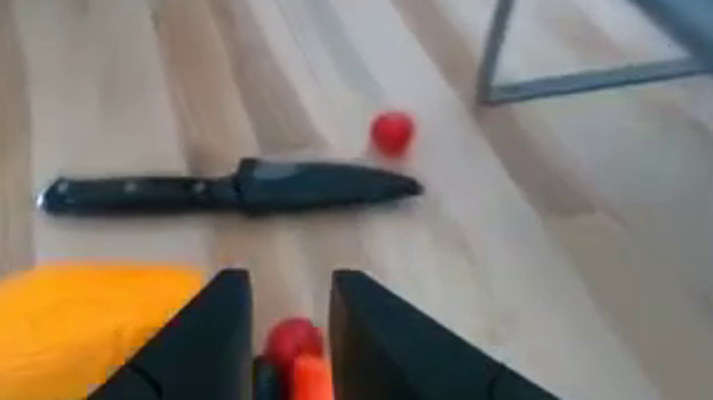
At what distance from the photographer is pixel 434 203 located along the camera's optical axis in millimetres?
428

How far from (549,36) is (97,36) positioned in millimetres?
314

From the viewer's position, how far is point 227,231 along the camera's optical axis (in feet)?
1.305

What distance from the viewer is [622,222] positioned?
1.417 ft

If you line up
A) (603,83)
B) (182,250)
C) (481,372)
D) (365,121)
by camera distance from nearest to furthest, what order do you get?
(481,372), (182,250), (365,121), (603,83)

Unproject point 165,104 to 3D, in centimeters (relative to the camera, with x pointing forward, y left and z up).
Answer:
(46.6, 11.9, 6.0)

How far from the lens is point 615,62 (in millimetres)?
537

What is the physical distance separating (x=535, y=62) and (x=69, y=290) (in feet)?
1.161

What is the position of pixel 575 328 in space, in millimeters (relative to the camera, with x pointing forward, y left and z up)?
(379, -98, -59)

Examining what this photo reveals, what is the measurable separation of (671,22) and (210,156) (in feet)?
0.784

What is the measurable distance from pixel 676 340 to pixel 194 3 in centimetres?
37.6

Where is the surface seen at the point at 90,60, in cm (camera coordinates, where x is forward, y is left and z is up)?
(49.4, 17.9, 9.5)

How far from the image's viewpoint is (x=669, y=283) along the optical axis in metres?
0.406

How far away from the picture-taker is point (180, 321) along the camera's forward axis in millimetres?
85

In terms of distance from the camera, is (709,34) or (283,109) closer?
(709,34)

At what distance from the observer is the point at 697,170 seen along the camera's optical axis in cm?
46.7

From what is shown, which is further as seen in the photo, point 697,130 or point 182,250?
point 697,130

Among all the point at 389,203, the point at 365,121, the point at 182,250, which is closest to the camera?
the point at 182,250

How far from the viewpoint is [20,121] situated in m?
0.443

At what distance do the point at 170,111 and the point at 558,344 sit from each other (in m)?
0.254

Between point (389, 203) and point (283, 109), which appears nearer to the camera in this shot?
point (389, 203)

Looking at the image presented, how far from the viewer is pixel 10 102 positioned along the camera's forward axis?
0.455 metres

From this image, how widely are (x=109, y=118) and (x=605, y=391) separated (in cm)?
30.4
